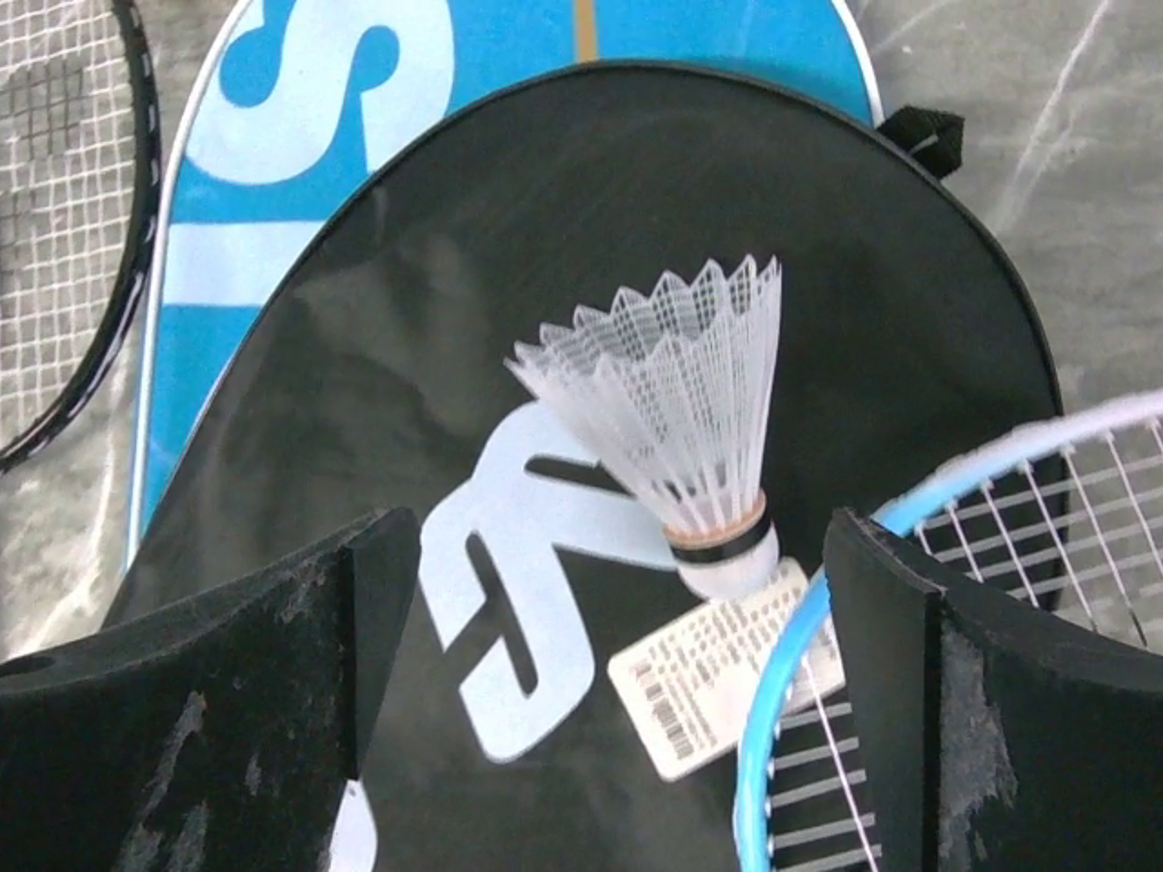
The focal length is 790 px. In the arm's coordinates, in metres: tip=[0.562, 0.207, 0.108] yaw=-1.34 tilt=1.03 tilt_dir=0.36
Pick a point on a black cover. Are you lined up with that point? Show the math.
Black cover: at (627, 171)
Spot straight below the gripper: (663, 535)
Gap right in the image ~ -0.011 m
Gap up in the image ~ 0.095 m
Image right, in the arm's axes = (cos(yaw), sin(yaw)) = (cos(-1.34), sin(-1.34)) = (0.229, -0.973)
Image up, in the arm's axes = (-sin(yaw), cos(yaw)) = (0.973, 0.229)
Move = gap right * image right + gap up * image up = -0.011 * (0.229, -0.973) + 0.095 * (0.973, 0.229) = (0.090, 0.032) m
Goal = tip + move = (0.562, 0.207) + (0.090, 0.032) = (0.652, 0.239) m
Distance to move = sqrt(0.090**2 + 0.032**2) = 0.096 m
Lined up (within 0.02 m)? 0.096 >= 0.02, so no
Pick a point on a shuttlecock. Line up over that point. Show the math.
Shuttlecock: at (649, 376)
Spot straight below the gripper: (663, 535)
Gap right in the image ~ 0.004 m
Gap up in the image ~ 0.031 m
Image right, in the arm's axes = (cos(yaw), sin(yaw)) = (cos(-1.34), sin(-1.34)) = (0.229, -0.973)
Image up, in the arm's axes = (-sin(yaw), cos(yaw)) = (0.973, 0.229)
Move = gap right * image right + gap up * image up = 0.004 * (0.229, -0.973) + 0.031 * (0.973, 0.229) = (0.031, 0.003) m
Goal = tip + move = (0.562, 0.207) + (0.031, 0.003) = (0.593, 0.210) m
Distance to move = sqrt(0.031**2 + 0.003**2) = 0.031 m
Already lined up (within 0.02 m)? 0.031 >= 0.02, so no
